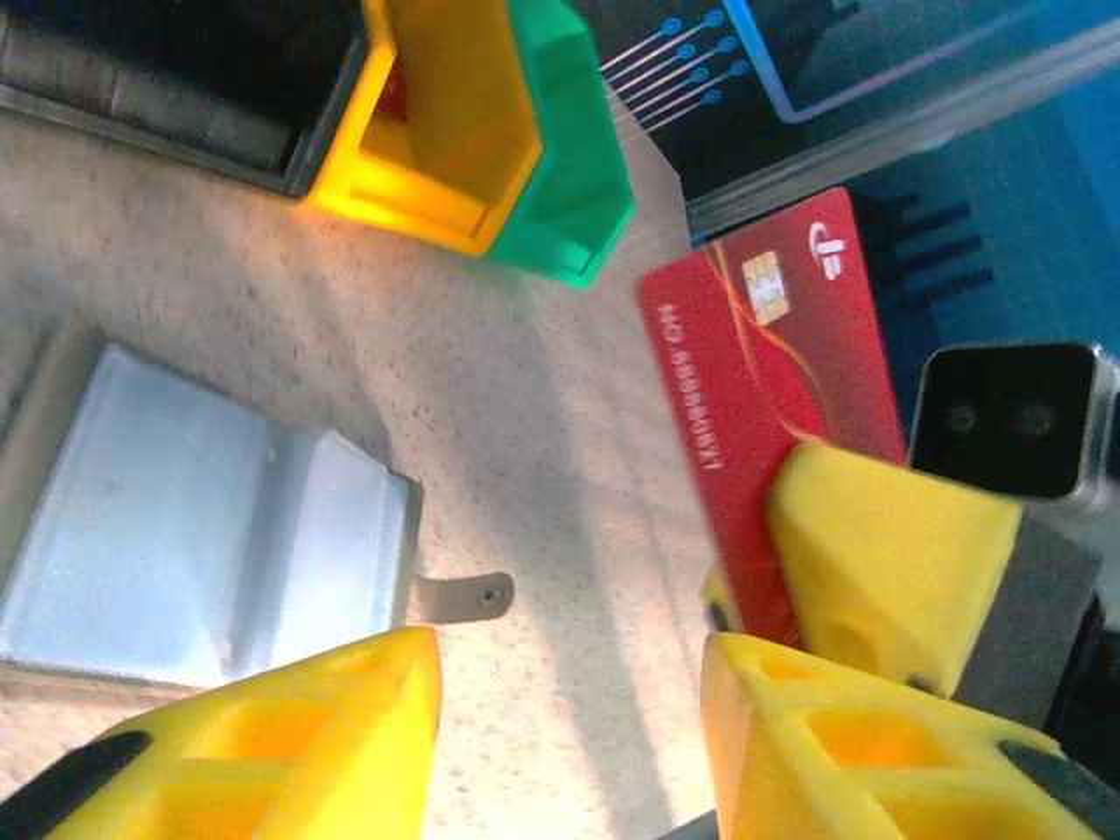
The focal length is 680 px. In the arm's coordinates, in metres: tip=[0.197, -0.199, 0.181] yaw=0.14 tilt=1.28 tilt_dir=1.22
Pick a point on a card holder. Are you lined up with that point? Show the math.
Card holder: at (193, 543)
Spot straight below the gripper: (2, 729)
Gap right in the image ≈ 0.028 m
Gap up in the image ≈ 0.057 m
Image right, in the arm's axes = (cos(yaw), sin(yaw)) = (cos(0.14), sin(0.14)) = (0.990, 0.140)
Image up, in the arm's axes = (-sin(yaw), cos(yaw)) = (-0.140, 0.990)
Move = gap right × image right + gap up × image up = 0.028 × (0.990, 0.140) + 0.057 × (-0.140, 0.990) = (0.020, 0.060) m
New position = tip + move = (0.197, -0.199) + (0.020, 0.060) = (0.217, -0.139) m
Distance to move = √(0.020² + 0.060²) = 0.063 m
Lined up (within 0.02 m)? 0.063 ≥ 0.02, so no
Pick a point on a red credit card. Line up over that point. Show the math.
Red credit card: at (770, 352)
Spot straight below the gripper: (2, 729)
Gap right in the image ≈ 0.011 m
Gap up in the image ≈ 0.047 m
Image right, in the arm's axes = (cos(yaw), sin(yaw)) = (cos(0.14), sin(0.14)) = (0.990, 0.140)
Image up, in the arm's axes = (-sin(yaw), cos(yaw)) = (-0.140, 0.990)
Move = gap right × image right + gap up × image up = 0.011 × (0.990, 0.140) + 0.047 × (-0.140, 0.990) = (0.004, 0.048) m
New position = tip + move = (0.197, -0.199) + (0.004, 0.048) = (0.201, -0.151) m
Distance to move = √(0.004² + 0.048²) = 0.048 m
Already lined up (within 0.02 m)? 0.048 ≥ 0.02, so no
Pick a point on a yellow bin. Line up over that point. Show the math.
Yellow bin: at (447, 107)
Spot straight below the gripper: (2, 729)
Gap right in the image ≈ 0.080 m
Gap up in the image ≈ 0.321 m
Image right, in the arm's axes = (cos(yaw), sin(yaw)) = (cos(0.14), sin(0.14)) = (0.990, 0.140)
Image up, in the arm's axes = (-sin(yaw), cos(yaw)) = (-0.140, 0.990)
Move = gap right × image right + gap up × image up = 0.080 × (0.990, 0.140) + 0.321 × (-0.140, 0.990) = (0.034, 0.329) m
New position = tip + move = (0.197, -0.199) + (0.034, 0.329) = (0.231, 0.130) m
Distance to move = √(0.034² + 0.329²) = 0.331 m
Already lined up (within 0.02 m)? 0.331 ≥ 0.02, so no
